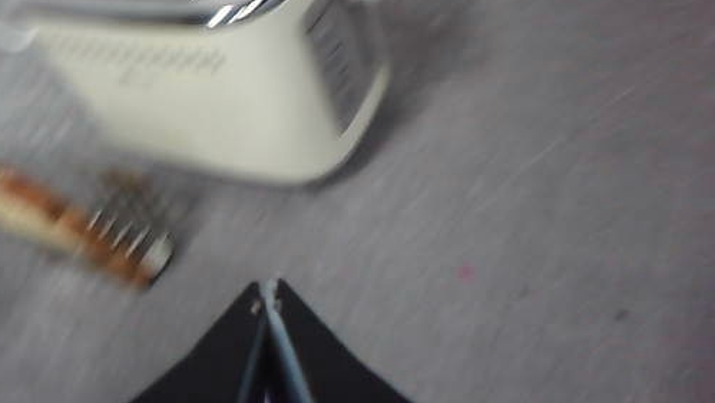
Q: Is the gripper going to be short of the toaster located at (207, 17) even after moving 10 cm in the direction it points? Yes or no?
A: Yes
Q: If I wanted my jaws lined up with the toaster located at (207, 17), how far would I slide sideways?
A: 1.4 in to the left
